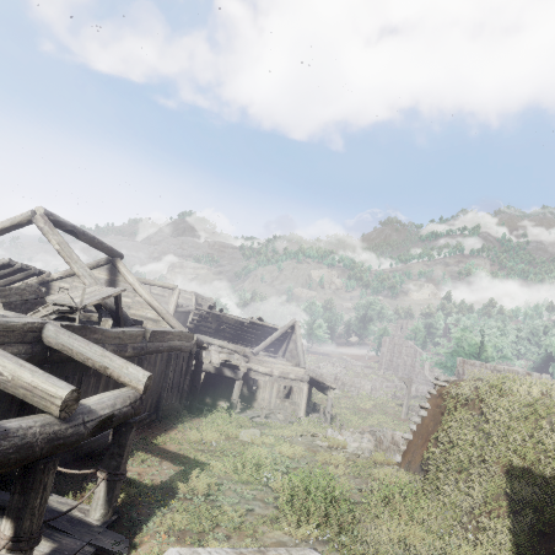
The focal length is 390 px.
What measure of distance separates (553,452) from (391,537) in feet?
13.4

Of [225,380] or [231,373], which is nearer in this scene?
[231,373]

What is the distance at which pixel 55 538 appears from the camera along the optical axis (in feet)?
21.2

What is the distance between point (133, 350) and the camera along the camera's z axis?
472 inches

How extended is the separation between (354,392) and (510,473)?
35.6 metres

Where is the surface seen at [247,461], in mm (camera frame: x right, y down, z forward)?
(-818, 5250, 11084)

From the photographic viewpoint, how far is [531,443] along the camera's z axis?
866cm

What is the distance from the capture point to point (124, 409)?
280 inches

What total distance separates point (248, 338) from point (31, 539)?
27590 mm

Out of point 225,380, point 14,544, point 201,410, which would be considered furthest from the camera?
point 225,380

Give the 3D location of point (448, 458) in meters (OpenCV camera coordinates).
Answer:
(4.51, 4.79, 9.96)

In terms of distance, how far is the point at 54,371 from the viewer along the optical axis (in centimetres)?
872

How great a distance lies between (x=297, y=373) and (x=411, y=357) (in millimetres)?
39408

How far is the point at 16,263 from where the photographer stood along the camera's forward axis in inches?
652

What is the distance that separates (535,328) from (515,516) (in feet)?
262

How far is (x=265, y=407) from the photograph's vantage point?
908 inches

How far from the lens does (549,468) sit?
7.97 m

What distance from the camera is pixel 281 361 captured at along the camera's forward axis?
1116 inches

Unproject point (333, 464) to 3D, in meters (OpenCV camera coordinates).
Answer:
(1.70, 5.64, 11.53)

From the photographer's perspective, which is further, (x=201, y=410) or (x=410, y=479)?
(x=201, y=410)

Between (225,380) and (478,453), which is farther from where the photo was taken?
(225,380)

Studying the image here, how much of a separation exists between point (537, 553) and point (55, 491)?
9.65 m

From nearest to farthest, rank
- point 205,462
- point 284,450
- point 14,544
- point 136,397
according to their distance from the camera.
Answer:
point 14,544 < point 136,397 < point 205,462 < point 284,450
